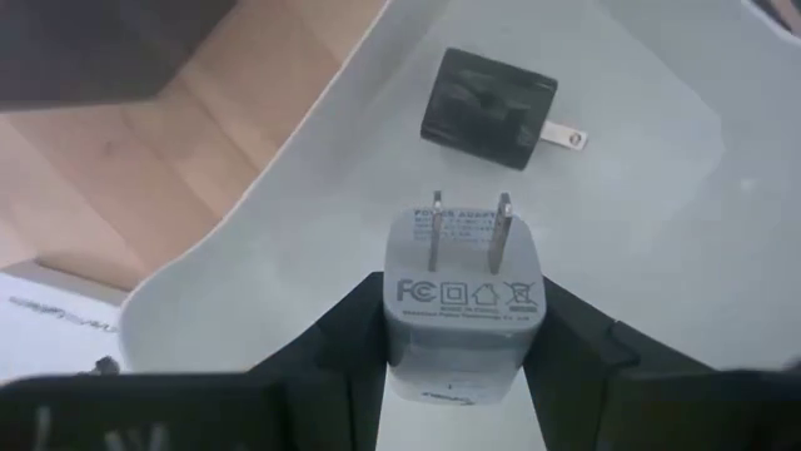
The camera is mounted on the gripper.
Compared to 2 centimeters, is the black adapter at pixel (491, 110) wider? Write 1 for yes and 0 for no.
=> 1
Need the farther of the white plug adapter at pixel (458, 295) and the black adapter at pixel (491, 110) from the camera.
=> The black adapter.
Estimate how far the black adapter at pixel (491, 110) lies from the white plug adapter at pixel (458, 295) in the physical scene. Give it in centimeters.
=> 9 centimeters.
